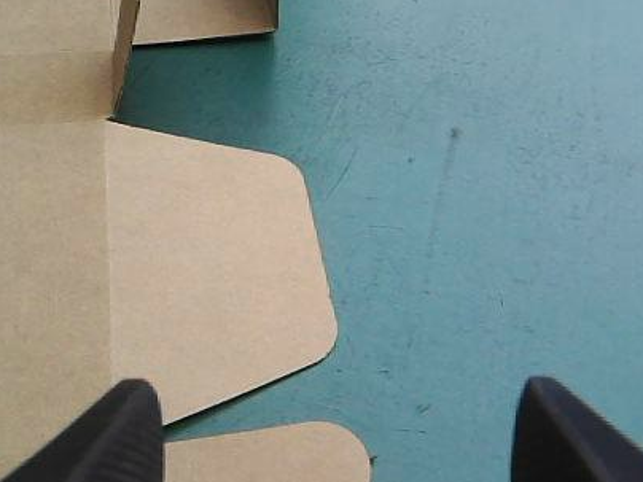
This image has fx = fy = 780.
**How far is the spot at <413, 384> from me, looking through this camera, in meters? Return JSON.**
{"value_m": 0.339}

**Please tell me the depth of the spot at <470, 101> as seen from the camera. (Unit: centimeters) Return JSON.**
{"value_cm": 47.9}

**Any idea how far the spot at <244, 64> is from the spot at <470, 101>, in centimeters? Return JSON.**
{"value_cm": 14.1}

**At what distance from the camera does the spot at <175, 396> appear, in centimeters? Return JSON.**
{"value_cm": 32.4}

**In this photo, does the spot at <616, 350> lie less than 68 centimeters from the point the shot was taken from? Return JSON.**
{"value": true}

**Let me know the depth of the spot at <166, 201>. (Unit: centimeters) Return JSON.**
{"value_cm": 39.8}

